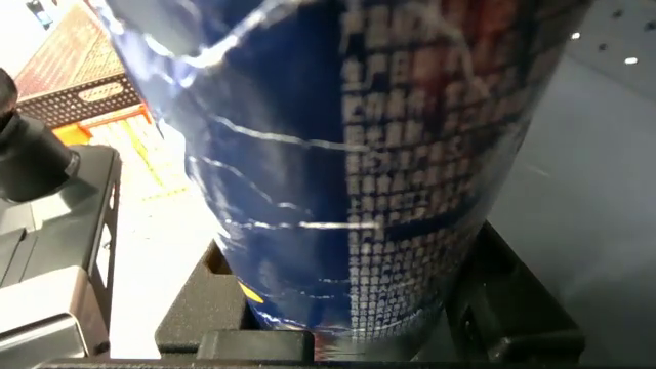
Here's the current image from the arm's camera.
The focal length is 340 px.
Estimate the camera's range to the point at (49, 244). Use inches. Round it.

14

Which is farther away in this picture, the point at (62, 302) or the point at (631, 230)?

point at (62, 302)

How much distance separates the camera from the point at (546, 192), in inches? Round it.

9

